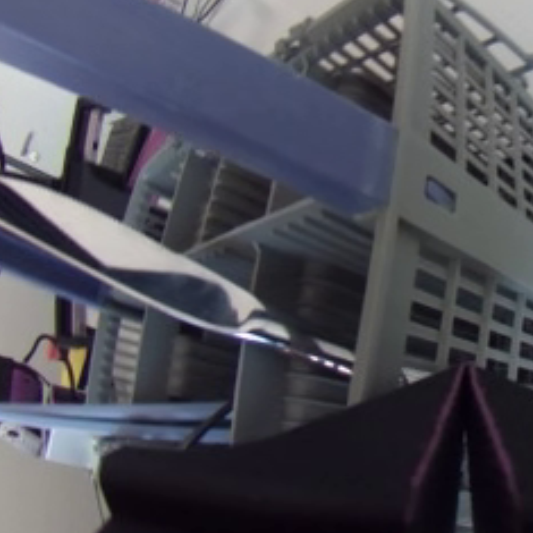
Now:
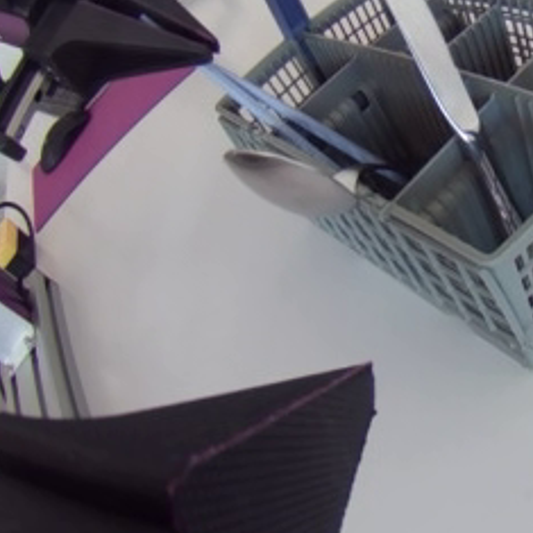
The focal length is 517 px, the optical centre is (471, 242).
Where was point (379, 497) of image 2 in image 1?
out of view
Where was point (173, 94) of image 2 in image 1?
hidden
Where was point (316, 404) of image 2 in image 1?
on the gripper
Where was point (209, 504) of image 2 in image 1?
on the gripper
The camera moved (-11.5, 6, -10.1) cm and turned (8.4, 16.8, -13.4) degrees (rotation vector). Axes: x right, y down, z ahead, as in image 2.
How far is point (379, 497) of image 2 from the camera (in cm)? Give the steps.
Match in image 1: out of view, so can't triangulate
Depth ≈ 24.3 cm
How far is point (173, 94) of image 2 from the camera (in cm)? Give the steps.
Match in image 1: hidden, so can't triangulate
Depth ≈ 58.4 cm
